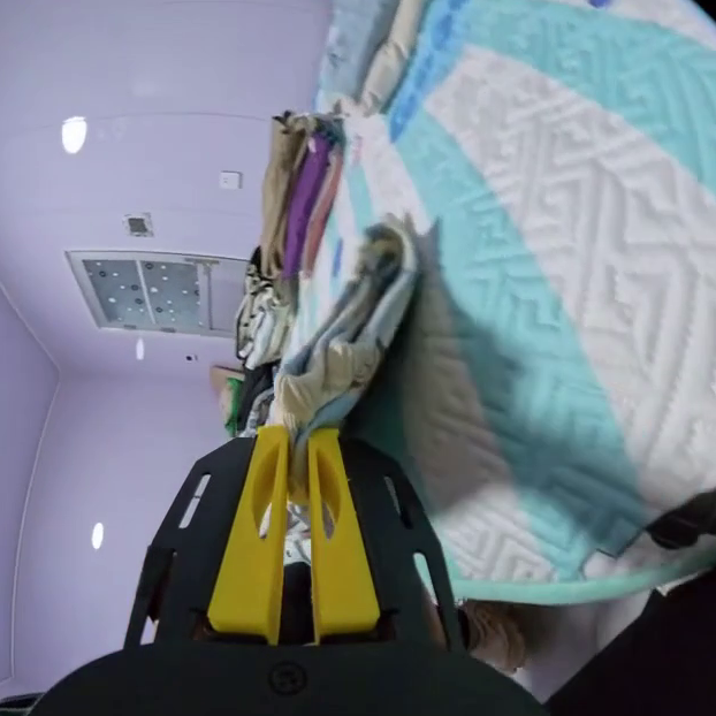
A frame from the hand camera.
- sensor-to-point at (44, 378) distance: 7.4 ft.
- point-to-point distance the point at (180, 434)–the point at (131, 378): 2.8 ft.
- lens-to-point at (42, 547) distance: 5.5 ft.
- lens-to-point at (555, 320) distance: 0.4 ft.
